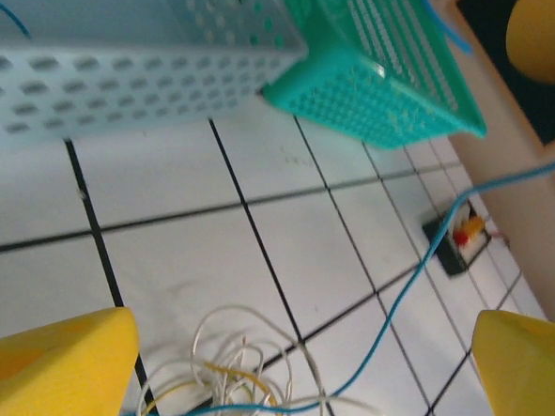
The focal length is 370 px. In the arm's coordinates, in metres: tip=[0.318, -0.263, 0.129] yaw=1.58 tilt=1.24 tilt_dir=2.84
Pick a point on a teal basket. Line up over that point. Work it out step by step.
Teal basket: pixel (380, 80)
Going straight down, the gripper lands at: (125, 391)
Error right in the image ≈ 0.095 m
Error up in the image ≈ 0.209 m
Image right, in the arm's axes = (cos(yaw), sin(yaw)) = (cos(1.58), sin(1.58)) = (-0.009, 1.000)
Image up, in the arm's axes = (-sin(yaw), cos(yaw)) = (-1.000, -0.009)
Move = error right · image right + error up · image up = 0.095 · (-0.009, 1.000) + 0.209 · (-1.000, -0.009) = (-0.210, 0.093) m
Target = tip + move = (0.318, -0.263) + (-0.210, 0.093) = (0.108, -0.170) m
Distance to move = √((-0.210)² + 0.093²) = 0.230 m
Lined up already (within 0.02 m)? 0.230 ≥ 0.02, so no
